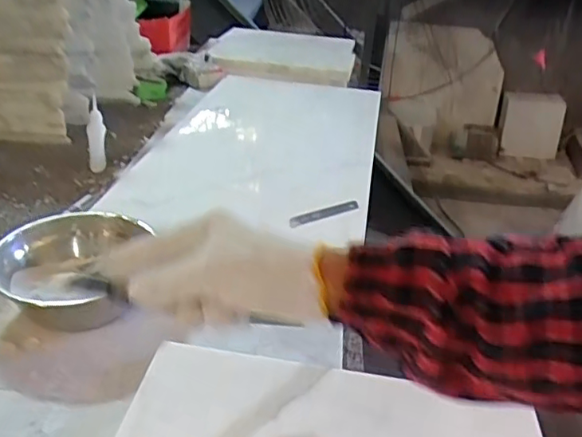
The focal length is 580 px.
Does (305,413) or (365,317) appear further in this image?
(305,413)

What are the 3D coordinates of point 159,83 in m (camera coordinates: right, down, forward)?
(-0.253, -0.260, 1.123)

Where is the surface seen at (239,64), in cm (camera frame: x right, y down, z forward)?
(-10.9, -32.5, 123.7)

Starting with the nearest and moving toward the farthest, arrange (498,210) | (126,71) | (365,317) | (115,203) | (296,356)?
(365,317), (296,356), (115,203), (126,71), (498,210)

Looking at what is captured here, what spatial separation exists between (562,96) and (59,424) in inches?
106.95

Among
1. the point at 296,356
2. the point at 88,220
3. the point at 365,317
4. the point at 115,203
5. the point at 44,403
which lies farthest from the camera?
the point at 115,203

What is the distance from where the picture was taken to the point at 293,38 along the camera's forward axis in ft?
4.966

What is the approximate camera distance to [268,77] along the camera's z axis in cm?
124.1

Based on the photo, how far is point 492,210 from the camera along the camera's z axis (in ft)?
7.652

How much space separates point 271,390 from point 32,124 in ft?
2.149

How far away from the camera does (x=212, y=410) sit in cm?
42.5

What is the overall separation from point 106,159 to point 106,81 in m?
0.294

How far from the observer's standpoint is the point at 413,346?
367 millimetres

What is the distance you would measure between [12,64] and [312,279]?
0.707m

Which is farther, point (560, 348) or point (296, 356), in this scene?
point (296, 356)

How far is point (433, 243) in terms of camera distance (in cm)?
35.0

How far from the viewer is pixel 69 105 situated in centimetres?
99.4

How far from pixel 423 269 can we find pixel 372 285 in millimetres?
32

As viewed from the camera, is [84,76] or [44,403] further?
[84,76]

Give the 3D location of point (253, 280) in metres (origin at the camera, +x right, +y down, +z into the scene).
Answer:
(-0.023, 0.039, 0.365)

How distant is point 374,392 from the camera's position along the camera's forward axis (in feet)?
1.498

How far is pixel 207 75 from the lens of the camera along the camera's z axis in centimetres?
121.7

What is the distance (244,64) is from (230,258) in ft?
3.083
